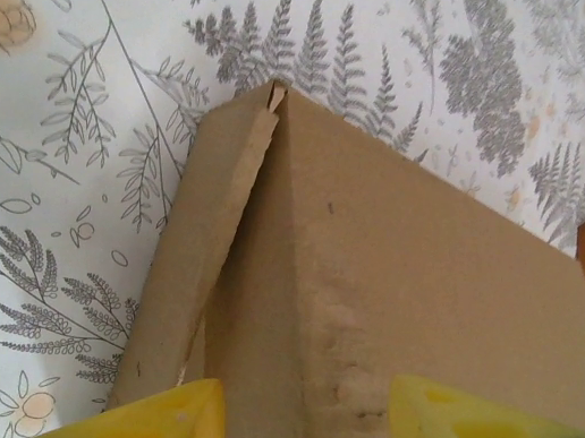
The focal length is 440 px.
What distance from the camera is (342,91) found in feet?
0.75

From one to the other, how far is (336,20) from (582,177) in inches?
12.52

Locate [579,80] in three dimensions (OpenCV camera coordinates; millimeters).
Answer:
(248, -119, 379)

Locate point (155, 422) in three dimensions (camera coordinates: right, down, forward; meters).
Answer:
(-0.022, 0.033, 0.071)

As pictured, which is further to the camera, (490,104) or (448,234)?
(490,104)

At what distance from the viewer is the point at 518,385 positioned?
181 millimetres

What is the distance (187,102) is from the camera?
0.18 m

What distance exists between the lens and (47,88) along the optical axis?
15.2cm

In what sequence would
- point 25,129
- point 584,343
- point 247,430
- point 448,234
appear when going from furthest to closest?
point 584,343 → point 448,234 → point 25,129 → point 247,430

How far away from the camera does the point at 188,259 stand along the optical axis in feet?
0.49

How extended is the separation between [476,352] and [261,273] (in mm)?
96

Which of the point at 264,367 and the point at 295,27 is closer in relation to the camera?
the point at 264,367

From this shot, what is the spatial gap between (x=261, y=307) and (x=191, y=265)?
33 mm

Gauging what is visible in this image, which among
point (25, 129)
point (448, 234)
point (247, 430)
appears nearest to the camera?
point (247, 430)

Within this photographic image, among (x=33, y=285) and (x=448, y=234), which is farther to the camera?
(x=448, y=234)

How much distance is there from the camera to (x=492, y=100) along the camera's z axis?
1.002 feet

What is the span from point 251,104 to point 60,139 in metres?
0.07

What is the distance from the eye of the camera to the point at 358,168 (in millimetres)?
160

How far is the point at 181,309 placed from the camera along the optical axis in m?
0.14

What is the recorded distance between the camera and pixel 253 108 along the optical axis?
150mm

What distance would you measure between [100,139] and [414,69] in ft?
0.58

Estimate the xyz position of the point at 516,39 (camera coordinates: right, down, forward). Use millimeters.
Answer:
(159, -128, 313)

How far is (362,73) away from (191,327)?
0.531ft
